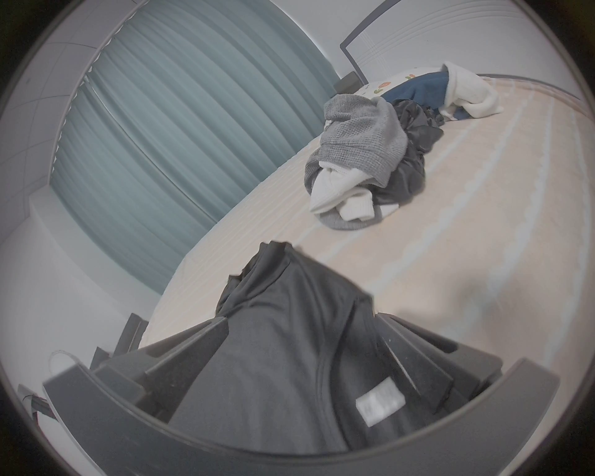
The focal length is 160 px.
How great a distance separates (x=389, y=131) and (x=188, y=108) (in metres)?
1.54

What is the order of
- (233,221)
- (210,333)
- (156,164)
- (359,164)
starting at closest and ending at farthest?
(210,333) → (359,164) → (233,221) → (156,164)

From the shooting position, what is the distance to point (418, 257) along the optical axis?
131mm

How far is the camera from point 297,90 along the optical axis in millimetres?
1010

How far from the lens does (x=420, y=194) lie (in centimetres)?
17.1

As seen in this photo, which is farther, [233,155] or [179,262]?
[179,262]

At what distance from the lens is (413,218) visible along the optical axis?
15.9cm

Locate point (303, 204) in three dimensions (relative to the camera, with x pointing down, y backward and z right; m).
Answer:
(-0.076, -0.360, 0.014)

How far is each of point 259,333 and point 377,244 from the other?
178 millimetres

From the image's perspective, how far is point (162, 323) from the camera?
1.687 ft

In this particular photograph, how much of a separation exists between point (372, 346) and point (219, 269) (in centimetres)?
44.0

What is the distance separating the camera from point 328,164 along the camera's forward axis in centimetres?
19.2

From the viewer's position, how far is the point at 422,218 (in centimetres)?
15.1

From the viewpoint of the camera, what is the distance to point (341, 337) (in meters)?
0.12

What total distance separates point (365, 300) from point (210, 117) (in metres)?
1.53

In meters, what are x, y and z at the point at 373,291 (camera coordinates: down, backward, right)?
(0.051, -0.140, 0.073)

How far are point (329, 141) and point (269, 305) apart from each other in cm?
22.3

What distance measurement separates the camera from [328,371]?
10.3cm

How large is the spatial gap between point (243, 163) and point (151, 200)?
103.3cm

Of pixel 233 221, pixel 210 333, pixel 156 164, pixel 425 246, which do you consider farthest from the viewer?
pixel 156 164

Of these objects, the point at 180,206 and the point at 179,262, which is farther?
the point at 179,262

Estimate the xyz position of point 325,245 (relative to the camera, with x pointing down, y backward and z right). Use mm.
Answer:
(11, -226, 41)

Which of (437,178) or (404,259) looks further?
(437,178)
